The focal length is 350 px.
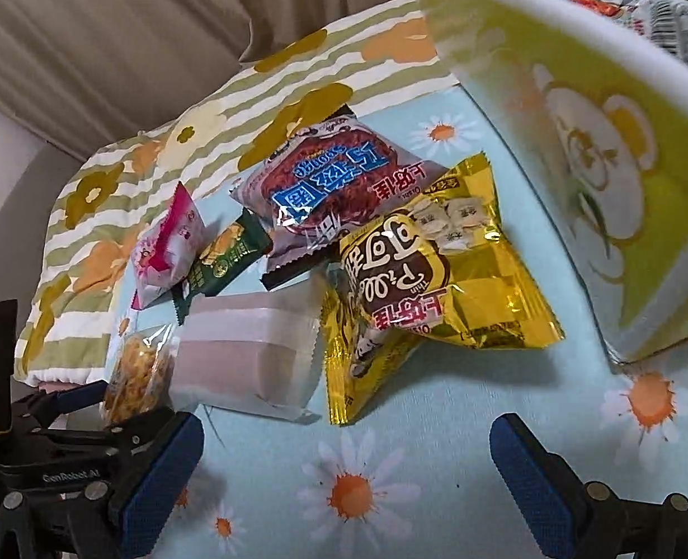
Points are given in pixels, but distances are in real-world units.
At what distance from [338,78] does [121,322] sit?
0.667 m

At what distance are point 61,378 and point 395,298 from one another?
31.67 inches

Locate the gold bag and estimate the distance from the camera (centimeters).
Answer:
[427,284], 11.2 centimeters

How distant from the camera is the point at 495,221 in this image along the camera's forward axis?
0.112 metres

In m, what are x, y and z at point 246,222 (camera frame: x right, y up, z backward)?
(-0.072, 0.043, -0.247)

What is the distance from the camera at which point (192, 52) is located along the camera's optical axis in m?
1.024

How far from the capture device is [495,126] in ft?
0.603

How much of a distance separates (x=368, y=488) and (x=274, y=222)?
132mm

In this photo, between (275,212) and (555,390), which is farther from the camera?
(275,212)

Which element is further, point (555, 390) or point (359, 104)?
point (359, 104)

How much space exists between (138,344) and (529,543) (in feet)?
0.834

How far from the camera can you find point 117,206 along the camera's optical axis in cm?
86.4

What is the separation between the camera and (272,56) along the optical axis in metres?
0.942

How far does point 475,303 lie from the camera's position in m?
0.103

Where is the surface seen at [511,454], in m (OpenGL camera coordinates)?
(0.050, -0.050, -0.083)

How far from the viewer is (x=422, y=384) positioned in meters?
0.142

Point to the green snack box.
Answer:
(640, 161)

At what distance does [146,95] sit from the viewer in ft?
3.752

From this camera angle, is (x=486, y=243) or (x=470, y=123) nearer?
(x=486, y=243)
